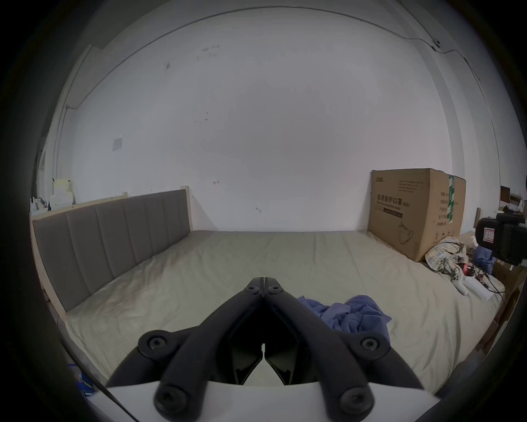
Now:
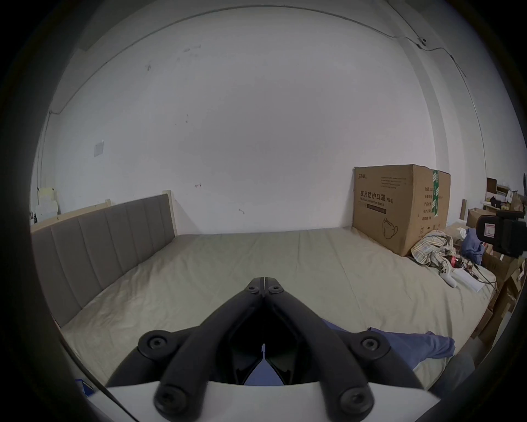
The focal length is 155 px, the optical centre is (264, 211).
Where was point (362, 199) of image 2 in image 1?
[379, 203]
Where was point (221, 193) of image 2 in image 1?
[239, 191]
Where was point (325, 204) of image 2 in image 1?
[342, 207]
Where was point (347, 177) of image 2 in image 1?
[365, 180]
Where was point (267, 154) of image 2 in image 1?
[286, 154]
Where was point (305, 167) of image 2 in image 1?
[323, 168]
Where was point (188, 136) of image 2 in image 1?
[208, 134]
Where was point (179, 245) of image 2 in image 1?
[195, 240]
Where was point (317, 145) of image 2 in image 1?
[336, 147]
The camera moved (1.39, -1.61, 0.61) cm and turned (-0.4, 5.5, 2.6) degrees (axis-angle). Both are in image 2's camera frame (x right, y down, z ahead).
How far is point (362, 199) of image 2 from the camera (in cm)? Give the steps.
In image 1: (379, 203)
Lens distortion: too large to triangulate
Depth ≈ 103.8 cm
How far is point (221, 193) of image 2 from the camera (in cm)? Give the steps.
In image 1: (239, 191)
Lens distortion: small
Without the rotation = (239, 191) rotated by (0.4, -5.5, -2.6) degrees = (222, 191)
Disparity in y = 191 - 193 = -2 px, too small to triangulate
Depth ≈ 115.1 cm
